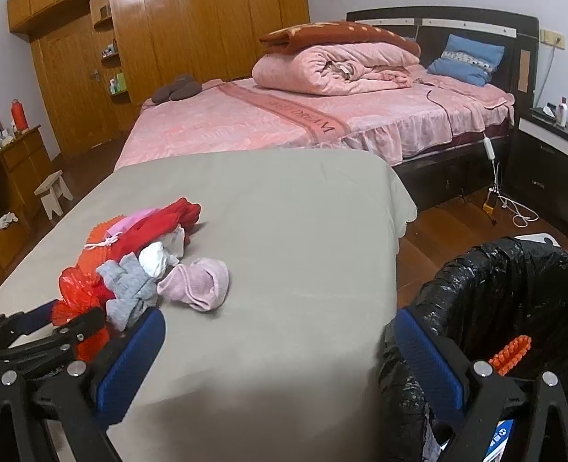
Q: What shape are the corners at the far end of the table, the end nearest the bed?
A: The corners at that end of the table are rounded.
Q: Is the bag near (74, 295) further back in the scene than the small stool near (53, 192)?
A: nope
Q: What is the true 3D distance from the bag near (74, 295) to the pink bed near (280, 125)? Tell me briefly.
A: About 75.7 cm, straight-line.
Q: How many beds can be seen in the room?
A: There is one bed in the room.
Q: depth from camera for the surface at (84, 160)
Tell me briefly.
A: 265.5 cm, roughly.
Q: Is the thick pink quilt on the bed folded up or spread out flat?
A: The thick pink quilt is folded up.
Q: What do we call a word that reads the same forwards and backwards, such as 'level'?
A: A word that reads the same both ways is called a palindrome.
Q: Estimate how far from the lens the pink bed near (280, 125) is. Tell me briefly.
A: Depth: 82.2 cm.
